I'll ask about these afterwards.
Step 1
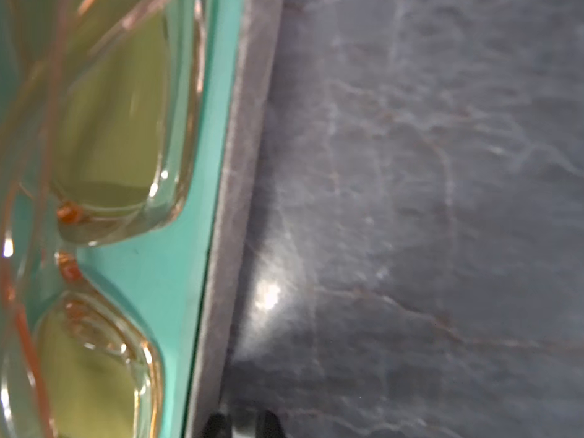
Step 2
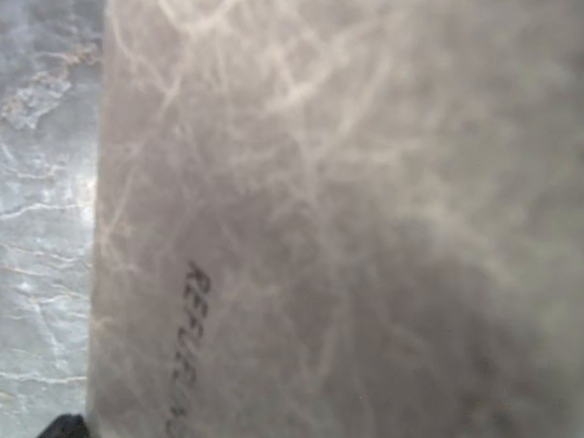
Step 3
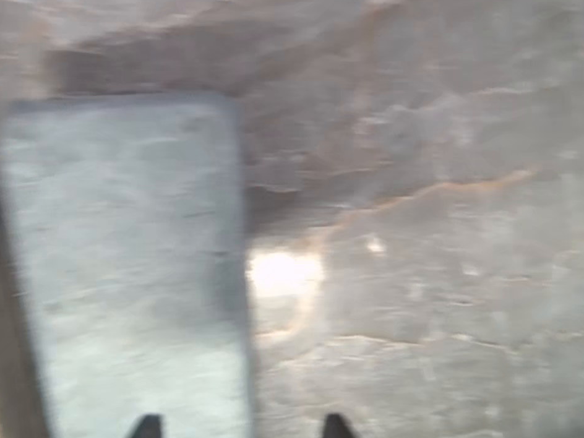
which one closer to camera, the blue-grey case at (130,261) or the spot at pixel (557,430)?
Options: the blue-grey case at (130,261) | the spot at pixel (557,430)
the blue-grey case at (130,261)
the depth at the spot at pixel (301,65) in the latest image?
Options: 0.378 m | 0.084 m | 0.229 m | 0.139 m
0.139 m
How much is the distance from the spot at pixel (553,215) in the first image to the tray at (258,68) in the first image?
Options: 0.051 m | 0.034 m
0.051 m
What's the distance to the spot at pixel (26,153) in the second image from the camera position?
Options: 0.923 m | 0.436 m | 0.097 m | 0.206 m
0.097 m
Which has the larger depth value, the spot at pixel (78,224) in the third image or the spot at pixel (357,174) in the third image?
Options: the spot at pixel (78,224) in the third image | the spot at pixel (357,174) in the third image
the spot at pixel (357,174) in the third image
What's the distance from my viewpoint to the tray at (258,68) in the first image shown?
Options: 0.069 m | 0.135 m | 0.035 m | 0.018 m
0.069 m
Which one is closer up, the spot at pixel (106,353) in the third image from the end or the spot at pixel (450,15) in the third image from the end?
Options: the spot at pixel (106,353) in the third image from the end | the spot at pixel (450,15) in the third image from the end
the spot at pixel (450,15) in the third image from the end
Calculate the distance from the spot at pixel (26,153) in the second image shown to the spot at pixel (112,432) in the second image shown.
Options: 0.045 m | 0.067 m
0.067 m
